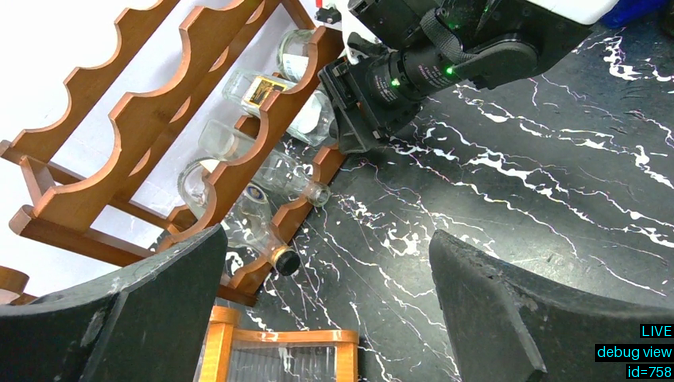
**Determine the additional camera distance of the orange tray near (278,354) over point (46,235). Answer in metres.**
0.139 metres

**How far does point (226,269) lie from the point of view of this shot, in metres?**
0.501 metres

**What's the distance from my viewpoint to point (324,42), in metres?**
0.383 metres

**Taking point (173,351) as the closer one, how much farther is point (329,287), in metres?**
0.304 metres

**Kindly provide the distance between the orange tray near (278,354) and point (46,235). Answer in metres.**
0.259 metres

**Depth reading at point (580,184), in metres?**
0.326 metres

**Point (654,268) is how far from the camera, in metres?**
0.272 metres

